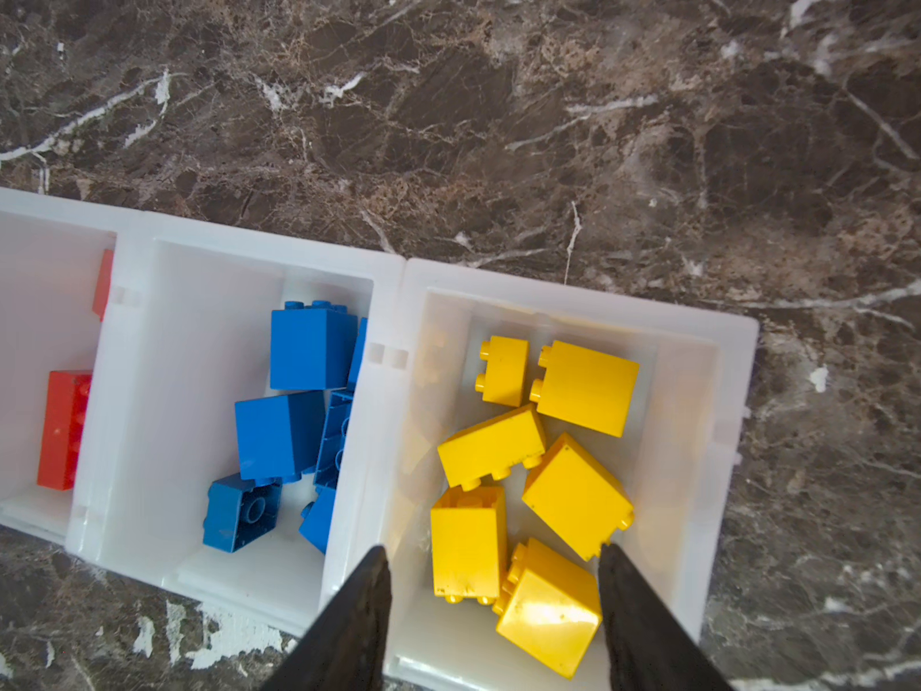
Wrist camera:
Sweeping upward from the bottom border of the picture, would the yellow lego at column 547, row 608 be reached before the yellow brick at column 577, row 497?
Yes.
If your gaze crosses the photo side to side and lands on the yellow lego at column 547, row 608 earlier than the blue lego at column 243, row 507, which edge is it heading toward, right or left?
Left.
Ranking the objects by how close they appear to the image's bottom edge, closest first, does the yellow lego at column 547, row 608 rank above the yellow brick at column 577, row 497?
Yes.
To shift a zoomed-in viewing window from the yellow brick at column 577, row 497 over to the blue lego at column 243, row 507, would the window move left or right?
Left.
